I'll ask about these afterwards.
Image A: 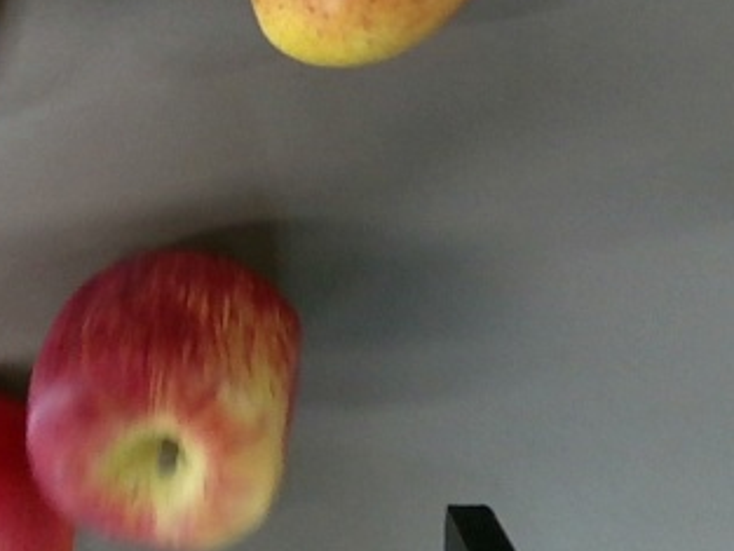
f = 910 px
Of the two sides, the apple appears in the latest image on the left.
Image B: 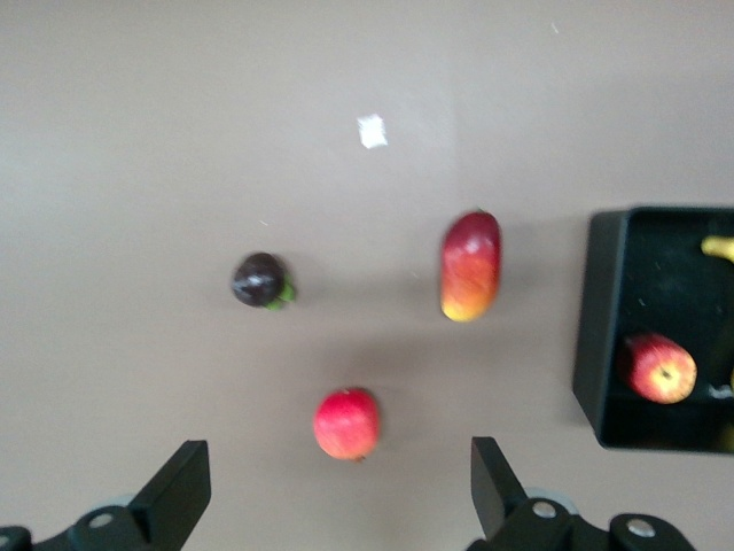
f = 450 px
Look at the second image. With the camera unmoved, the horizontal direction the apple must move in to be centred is left.
